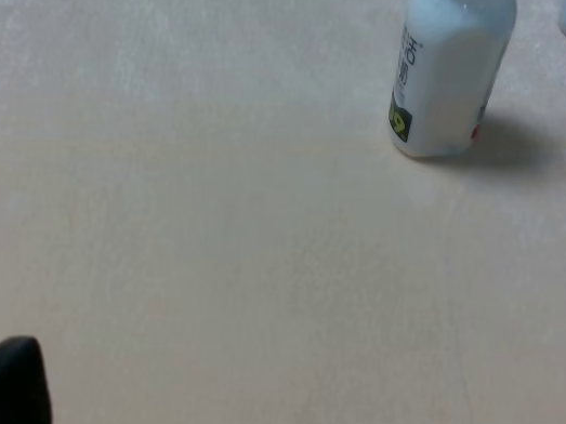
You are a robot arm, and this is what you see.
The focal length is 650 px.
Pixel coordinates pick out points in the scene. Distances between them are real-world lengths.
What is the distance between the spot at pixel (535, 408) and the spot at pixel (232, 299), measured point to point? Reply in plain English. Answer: The distance of the spot at pixel (535, 408) from the spot at pixel (232, 299) is about 25.7 cm.
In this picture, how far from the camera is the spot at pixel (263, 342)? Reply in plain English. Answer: From the viewpoint of this photo, the spot at pixel (263, 342) is 34.6 cm away.
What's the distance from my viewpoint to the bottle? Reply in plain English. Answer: The bottle has a depth from the camera of 34.6 cm.
